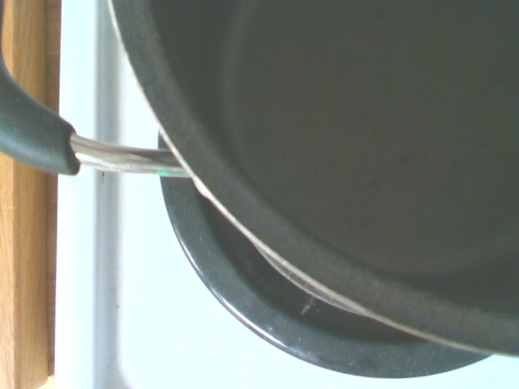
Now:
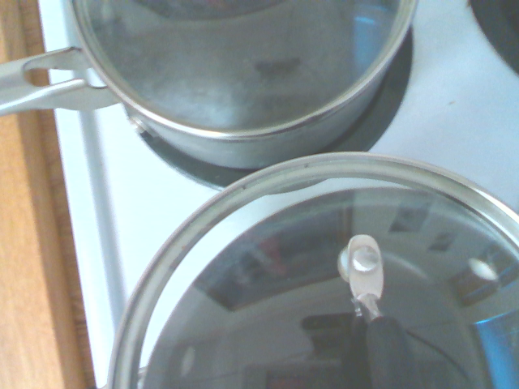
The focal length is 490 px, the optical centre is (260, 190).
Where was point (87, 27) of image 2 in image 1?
out of view
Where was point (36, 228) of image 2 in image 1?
out of view
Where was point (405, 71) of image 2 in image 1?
out of view
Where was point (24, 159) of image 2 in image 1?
out of view
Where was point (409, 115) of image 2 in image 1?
out of view
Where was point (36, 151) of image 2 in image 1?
out of view
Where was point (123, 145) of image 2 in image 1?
out of view
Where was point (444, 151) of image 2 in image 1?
out of view
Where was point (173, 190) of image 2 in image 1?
out of view
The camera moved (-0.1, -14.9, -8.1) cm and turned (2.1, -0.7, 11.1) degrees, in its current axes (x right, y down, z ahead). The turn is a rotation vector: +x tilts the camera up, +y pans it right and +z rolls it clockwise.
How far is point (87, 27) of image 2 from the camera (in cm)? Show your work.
Same point in image 1: out of view, so can't triangulate
Estimated depth ≈ 23.1 cm
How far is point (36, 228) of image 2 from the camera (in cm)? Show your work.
Same point in image 1: out of view, so can't triangulate
Estimated depth ≈ 30.5 cm
